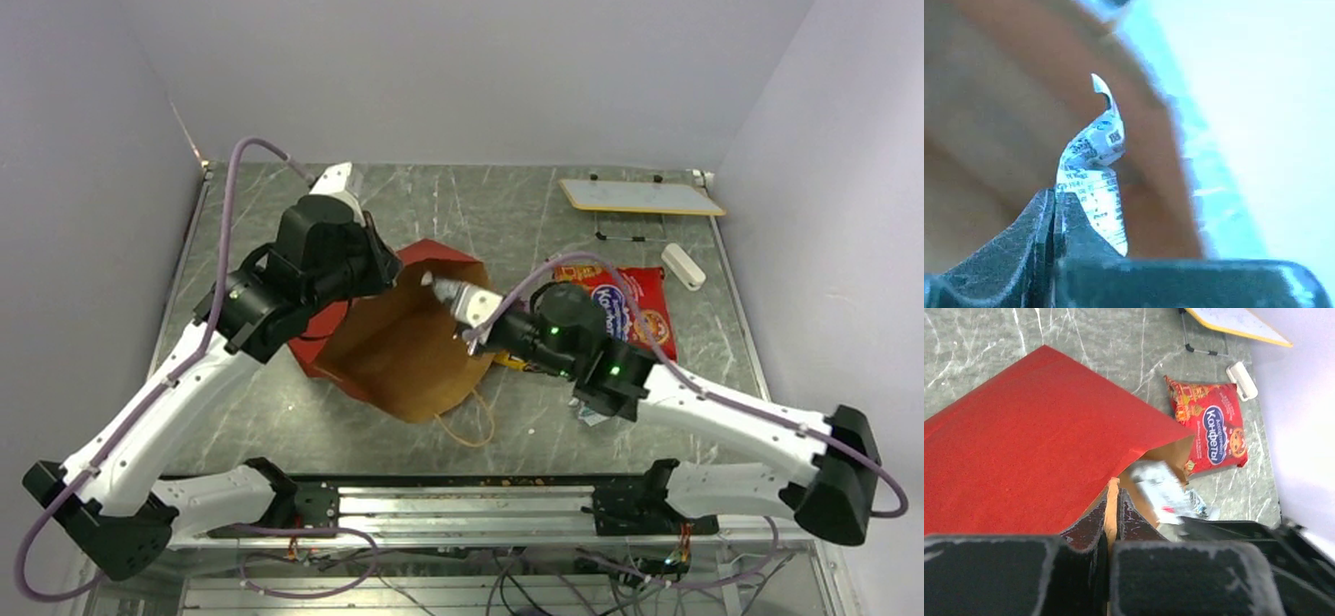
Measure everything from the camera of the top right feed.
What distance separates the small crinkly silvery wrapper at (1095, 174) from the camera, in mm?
About 150 mm
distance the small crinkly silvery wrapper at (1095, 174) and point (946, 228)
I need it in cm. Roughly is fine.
About 29 cm
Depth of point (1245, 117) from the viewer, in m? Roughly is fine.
About 0.70 m
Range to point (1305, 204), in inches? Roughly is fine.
About 26 in
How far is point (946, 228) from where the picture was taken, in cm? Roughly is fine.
About 39 cm
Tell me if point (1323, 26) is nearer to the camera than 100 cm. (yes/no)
Yes
